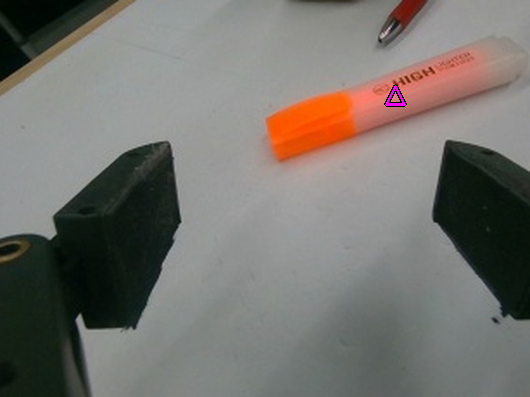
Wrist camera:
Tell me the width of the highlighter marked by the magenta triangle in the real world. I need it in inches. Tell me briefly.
Best guess: 0.9in.

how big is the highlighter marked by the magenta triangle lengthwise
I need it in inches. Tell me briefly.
Estimated 4.7in.

